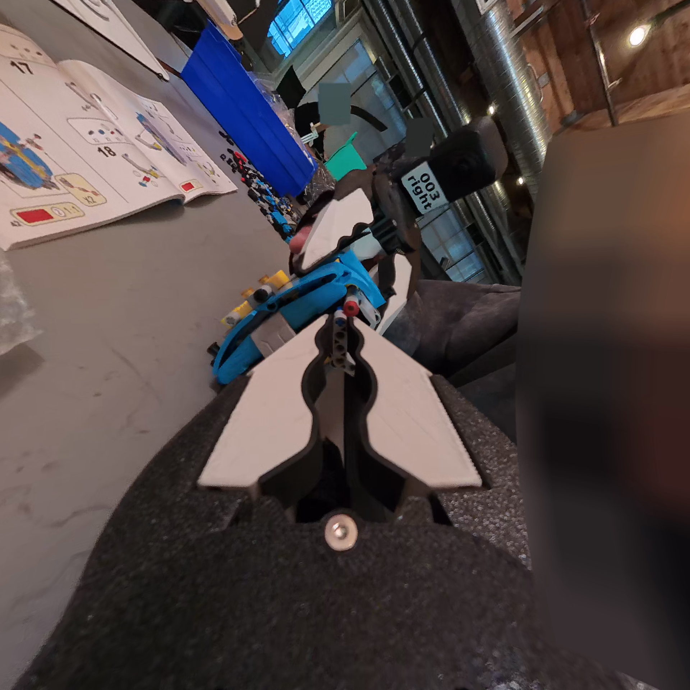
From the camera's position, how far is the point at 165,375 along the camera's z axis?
16.7cm

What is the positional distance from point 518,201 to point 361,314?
606.7cm

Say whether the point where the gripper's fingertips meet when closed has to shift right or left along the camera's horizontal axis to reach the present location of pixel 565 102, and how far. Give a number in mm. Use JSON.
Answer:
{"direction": "right", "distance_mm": 2607}

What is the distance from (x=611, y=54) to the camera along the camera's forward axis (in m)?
2.69

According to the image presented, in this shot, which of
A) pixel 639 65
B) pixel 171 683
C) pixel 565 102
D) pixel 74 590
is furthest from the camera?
pixel 565 102

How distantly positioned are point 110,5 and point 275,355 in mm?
681

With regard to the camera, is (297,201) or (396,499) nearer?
(396,499)

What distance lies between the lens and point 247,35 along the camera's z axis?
0.49 metres

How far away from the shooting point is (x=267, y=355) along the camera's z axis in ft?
0.53

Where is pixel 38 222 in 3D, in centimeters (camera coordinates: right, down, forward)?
(-16.1, -6.4, 15.2)

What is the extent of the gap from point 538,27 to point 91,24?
15.494ft

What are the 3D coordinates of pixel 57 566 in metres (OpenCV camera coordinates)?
(-0.094, 0.072, 0.094)

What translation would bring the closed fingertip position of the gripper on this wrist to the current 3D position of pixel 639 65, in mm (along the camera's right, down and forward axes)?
(2606, -2455, 2406)

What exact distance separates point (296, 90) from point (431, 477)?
161.53 inches

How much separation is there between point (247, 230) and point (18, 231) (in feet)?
0.90

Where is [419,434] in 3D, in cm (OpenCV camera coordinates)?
(1.9, 2.3, 7.5)

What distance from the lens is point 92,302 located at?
15.5cm

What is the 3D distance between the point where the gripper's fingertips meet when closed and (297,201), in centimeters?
77.4

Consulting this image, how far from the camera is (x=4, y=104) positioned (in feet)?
0.56

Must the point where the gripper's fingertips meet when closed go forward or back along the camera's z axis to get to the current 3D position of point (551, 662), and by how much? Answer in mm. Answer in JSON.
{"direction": "back", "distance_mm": 114}

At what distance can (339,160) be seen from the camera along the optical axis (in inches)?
58.28

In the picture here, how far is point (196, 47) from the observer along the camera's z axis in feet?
1.70

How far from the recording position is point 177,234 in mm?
254

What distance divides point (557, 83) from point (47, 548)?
514.7 centimetres

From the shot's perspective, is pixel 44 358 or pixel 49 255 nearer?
pixel 44 358

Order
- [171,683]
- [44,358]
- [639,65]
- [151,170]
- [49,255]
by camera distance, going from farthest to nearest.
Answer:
[639,65] → [151,170] → [49,255] → [44,358] → [171,683]
